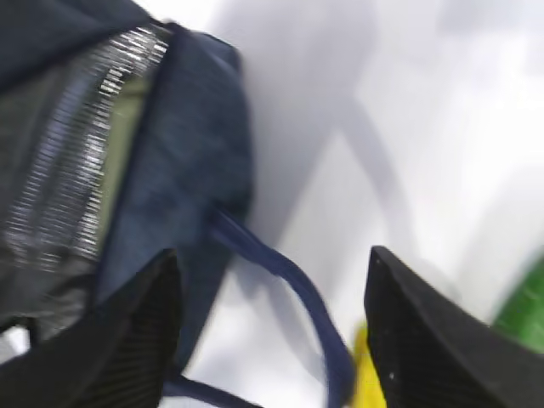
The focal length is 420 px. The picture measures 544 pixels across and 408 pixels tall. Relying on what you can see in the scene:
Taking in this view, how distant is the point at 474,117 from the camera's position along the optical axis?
9.06 inches

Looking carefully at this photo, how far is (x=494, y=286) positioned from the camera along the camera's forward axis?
0.679 feet

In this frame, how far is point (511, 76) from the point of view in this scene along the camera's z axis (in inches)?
8.58

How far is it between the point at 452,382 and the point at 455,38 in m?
0.232

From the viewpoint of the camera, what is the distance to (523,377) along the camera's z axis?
62 mm

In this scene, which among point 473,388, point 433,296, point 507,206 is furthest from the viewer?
point 507,206

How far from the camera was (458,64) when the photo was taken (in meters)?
0.244

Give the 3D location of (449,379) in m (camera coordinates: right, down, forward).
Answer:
(0.029, 0.031, 0.069)

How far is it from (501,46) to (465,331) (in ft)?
0.651

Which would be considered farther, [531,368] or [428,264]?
[428,264]

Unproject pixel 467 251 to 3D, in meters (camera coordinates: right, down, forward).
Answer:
(0.101, 0.033, 0.221)

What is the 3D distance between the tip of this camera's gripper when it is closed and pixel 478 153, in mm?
157

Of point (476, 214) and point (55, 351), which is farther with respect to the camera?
point (476, 214)

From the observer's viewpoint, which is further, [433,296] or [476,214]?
[476,214]

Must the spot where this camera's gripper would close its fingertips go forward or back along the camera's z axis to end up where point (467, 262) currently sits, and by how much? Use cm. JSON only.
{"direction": "forward", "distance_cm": 9.8}

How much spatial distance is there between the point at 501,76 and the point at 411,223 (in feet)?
0.302

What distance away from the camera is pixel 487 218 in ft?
0.706

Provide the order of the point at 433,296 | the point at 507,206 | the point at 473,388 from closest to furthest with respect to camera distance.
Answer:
the point at 473,388, the point at 433,296, the point at 507,206

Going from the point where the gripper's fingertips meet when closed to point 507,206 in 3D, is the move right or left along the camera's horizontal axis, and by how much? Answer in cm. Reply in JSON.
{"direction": "right", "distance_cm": 11.7}

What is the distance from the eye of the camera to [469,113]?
233 millimetres

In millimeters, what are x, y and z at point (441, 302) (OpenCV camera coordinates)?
(35, 24, 89)

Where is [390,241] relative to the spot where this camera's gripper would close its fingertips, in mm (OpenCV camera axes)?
(73, 7, 135)

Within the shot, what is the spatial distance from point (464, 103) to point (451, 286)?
10.2cm

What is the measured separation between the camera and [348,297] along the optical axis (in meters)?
0.274

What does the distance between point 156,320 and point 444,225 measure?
7.13 inches

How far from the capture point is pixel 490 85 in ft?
0.743

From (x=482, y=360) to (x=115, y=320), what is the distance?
0.067 m
